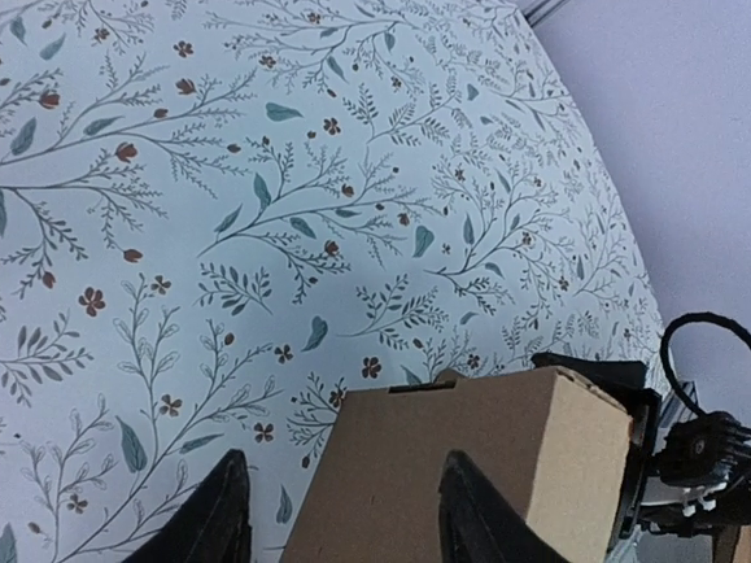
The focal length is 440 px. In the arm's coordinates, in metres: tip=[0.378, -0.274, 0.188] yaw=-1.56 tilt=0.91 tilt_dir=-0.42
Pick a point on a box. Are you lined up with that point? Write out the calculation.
Box: at (544, 432)
Where the gripper would land if it went straight down: (198, 426)
Gap right in the image ~ 0.086 m
Gap up in the image ~ 0.003 m
Image right, in the arm's axes = (cos(yaw), sin(yaw)) = (cos(-1.56), sin(-1.56)) = (0.011, -1.000)
Image up, in the arm's axes = (-sin(yaw), cos(yaw)) = (1.000, 0.011)
Move = gap right * image right + gap up * image up = 0.086 * (0.011, -1.000) + 0.003 * (1.000, 0.011) = (0.004, -0.086) m
Goal = tip + move = (0.378, -0.274) + (0.004, -0.086) = (0.382, -0.360) m
Distance to move = sqrt(0.004**2 + (-0.086)**2) = 0.086 m
Lined up (within 0.02 m)? 0.086 >= 0.02, so no
